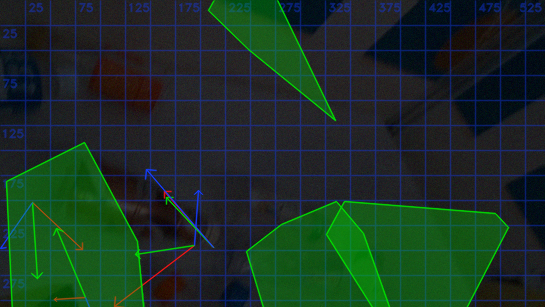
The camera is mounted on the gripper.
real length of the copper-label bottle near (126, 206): 0.16 m
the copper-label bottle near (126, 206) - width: 0.05 m
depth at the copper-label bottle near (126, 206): 0.36 m
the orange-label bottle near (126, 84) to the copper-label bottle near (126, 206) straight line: 0.16 m
